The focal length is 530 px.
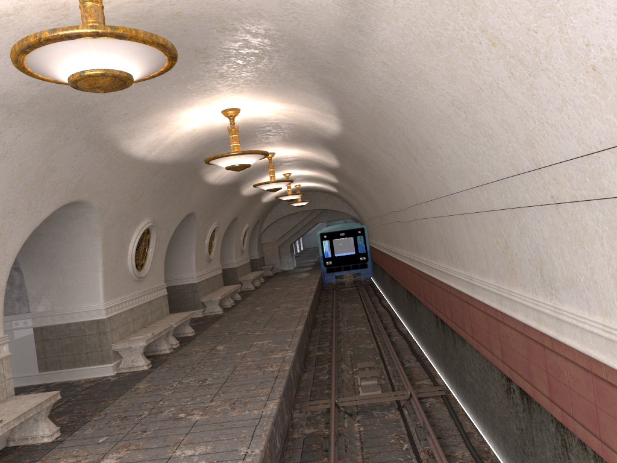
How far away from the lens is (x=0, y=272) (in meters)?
6.30

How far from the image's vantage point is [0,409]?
5.81 metres

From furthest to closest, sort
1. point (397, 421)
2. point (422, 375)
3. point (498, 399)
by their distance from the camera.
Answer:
1. point (422, 375)
2. point (397, 421)
3. point (498, 399)

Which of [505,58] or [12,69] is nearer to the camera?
[505,58]

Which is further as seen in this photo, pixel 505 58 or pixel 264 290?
pixel 264 290

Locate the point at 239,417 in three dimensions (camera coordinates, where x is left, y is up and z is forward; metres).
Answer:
(0.78, -2.10, 6.04)

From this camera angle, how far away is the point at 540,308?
13.4ft

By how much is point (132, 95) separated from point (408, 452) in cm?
580

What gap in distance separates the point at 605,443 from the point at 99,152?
6.53 meters

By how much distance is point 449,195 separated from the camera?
19.7 ft

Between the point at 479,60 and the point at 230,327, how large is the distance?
33.8ft

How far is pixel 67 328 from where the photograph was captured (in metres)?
9.15

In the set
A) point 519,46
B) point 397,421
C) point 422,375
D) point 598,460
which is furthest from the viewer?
point 422,375

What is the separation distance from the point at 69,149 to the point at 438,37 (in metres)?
4.93

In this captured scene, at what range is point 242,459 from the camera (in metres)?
4.88

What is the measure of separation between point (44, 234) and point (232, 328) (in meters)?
4.96

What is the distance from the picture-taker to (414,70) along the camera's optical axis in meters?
4.08

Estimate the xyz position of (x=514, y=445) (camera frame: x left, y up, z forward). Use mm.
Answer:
(-2217, -2302, 5758)

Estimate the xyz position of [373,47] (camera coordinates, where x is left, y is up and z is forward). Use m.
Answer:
(-0.52, 1.46, 4.23)

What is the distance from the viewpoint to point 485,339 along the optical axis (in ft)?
19.6

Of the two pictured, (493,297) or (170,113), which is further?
(170,113)

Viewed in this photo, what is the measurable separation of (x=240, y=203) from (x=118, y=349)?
10053 mm

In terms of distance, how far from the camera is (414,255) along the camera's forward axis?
34.5 feet
